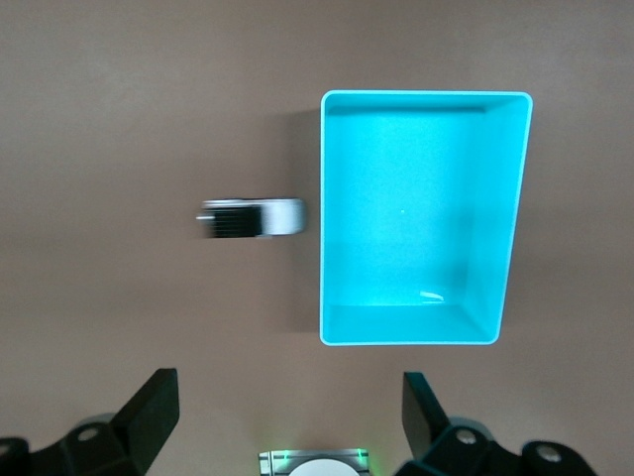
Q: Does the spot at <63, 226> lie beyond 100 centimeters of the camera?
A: No.
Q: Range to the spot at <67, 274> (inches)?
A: Approximately 21.1 inches.
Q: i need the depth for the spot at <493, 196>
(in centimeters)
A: Approximately 46.8 centimeters.
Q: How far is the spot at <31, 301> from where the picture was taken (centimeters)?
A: Approximately 54.7 centimeters.
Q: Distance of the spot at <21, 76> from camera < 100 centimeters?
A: Yes.
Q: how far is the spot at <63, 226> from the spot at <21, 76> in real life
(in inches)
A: Approximately 7.5 inches.
